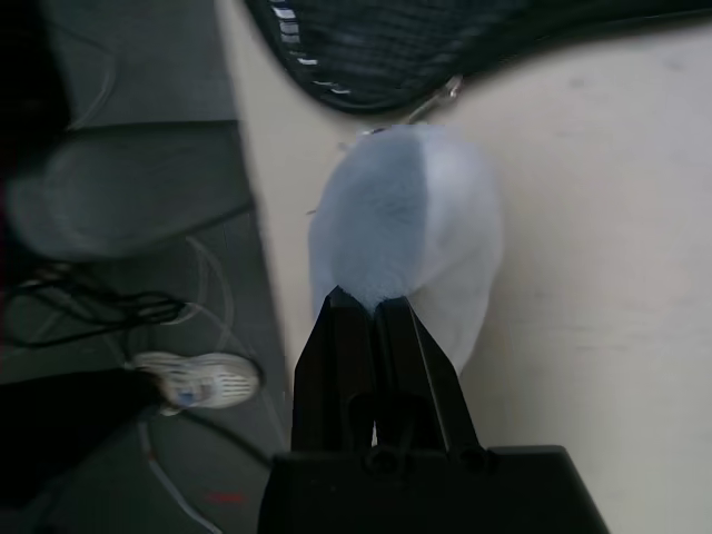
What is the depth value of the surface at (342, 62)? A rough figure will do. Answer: 8in.
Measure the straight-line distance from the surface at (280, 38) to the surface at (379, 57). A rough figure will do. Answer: 2in.
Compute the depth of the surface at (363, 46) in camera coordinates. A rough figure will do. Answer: 8in.
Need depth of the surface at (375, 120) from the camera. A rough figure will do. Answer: 9in.
